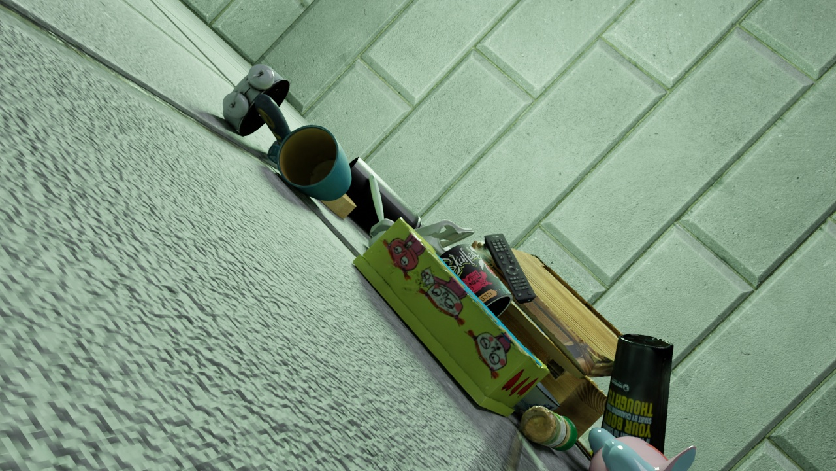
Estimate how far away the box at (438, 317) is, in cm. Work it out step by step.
Opposite edges: (373, 242), (524, 397)
Physical span: about 24.1 cm
Span in the image = sqrt((524 - 373)^2 + (397 - 242)^2) = 216 px
Focal length: about 600 px
Distance from the camera = focal length * physical span / span in the image = 600 * 24.1 / 216 = 66.9 cm
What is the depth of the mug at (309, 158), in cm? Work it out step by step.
Opposite edges: (316, 125), (316, 199)
Physical span: about 10.0 cm
Span in the image = 199 - 125 = 74 px
Distance from the camera = focal length * physical span / span in the image = 600 * 10.0 / 74 = 81.1 cm
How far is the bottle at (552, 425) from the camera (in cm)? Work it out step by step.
Opposite edges: (521, 416), (575, 442)
Physical span: about 7.0 cm
Span in the image = sqrt((575 - 521)^2 + (442 - 416)^2) = 60 px
Distance from the camera = focal length * physical span / span in the image = 600 * 7.0 / 60 = 70.0 cm
